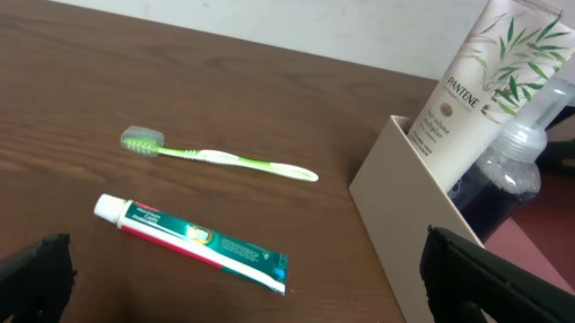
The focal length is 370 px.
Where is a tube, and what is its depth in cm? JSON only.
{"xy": [238, 256], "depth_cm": 25.8}
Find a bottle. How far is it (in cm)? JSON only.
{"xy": [499, 185], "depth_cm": 25.6}
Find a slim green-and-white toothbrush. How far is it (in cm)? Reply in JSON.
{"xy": [142, 140], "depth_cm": 33.3}
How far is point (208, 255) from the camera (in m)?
0.255
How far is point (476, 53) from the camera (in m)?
0.246
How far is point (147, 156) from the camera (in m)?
0.336
